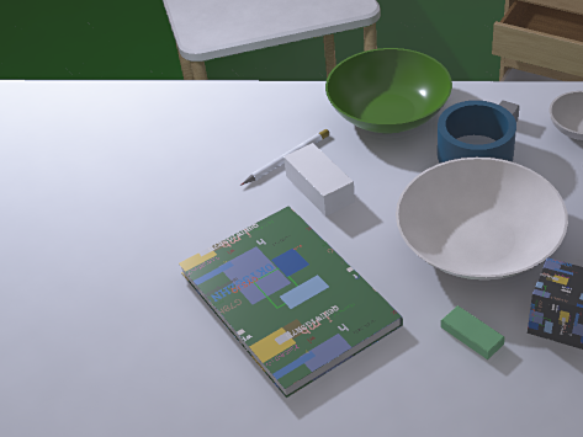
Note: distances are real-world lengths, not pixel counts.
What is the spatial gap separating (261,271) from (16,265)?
0.928 feet

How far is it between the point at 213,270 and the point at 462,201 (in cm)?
29.7

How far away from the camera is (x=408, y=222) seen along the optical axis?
3.377 ft

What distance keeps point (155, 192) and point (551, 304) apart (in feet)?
1.648

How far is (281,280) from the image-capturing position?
3.282 ft

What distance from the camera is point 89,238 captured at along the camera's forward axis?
1.098 metres

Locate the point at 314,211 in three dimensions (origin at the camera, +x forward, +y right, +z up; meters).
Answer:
(1.094, 0.028, 0.009)

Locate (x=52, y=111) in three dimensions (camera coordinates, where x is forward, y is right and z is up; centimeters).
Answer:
(127.9, -31.6, 14.2)

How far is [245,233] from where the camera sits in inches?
41.59

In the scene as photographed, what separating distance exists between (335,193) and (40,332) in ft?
1.161

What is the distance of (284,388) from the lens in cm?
89.9

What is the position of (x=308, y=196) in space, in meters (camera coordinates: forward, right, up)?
(1.104, 0.021, 0.026)

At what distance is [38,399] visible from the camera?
941mm

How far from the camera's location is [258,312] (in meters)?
0.971

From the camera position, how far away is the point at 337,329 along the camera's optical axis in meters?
0.944

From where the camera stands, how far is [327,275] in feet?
3.276
